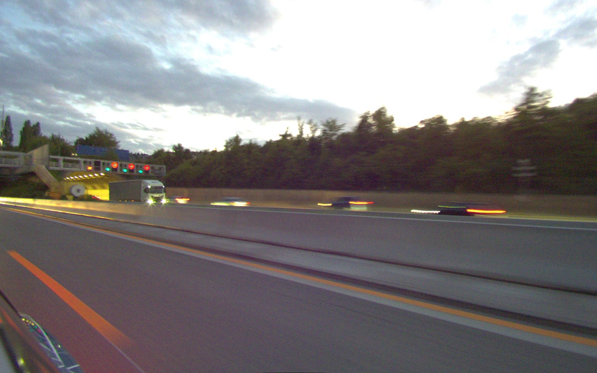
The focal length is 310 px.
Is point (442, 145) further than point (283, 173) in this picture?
No

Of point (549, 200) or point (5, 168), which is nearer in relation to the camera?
point (549, 200)

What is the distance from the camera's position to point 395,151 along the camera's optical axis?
3801 centimetres

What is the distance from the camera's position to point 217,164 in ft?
218

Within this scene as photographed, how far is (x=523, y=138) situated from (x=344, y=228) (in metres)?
39.6

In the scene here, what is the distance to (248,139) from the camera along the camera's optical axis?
230 feet

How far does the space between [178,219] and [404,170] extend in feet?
103

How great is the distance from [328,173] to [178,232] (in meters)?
34.6

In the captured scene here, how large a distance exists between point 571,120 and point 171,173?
238ft

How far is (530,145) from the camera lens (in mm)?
34073

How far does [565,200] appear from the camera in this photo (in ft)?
81.4

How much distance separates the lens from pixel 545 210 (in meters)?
25.6

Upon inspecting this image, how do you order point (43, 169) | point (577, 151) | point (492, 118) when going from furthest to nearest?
point (43, 169), point (492, 118), point (577, 151)

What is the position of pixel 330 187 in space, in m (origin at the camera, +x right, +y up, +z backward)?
(5.10, -0.25, -43.62)

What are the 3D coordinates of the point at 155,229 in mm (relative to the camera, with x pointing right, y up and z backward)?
(-5104, -1596, -11431)

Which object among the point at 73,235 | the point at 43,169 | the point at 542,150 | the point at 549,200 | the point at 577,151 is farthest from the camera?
the point at 43,169

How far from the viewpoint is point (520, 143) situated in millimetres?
31784

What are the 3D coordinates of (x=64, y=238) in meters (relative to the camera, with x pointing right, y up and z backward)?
(-7.52, -1.69, -10.19)

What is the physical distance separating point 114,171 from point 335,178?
5449 centimetres

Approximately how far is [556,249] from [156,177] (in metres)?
83.8

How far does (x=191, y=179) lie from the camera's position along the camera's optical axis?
227 feet

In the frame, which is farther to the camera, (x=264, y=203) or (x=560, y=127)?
(x=264, y=203)

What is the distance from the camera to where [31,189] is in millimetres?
47457
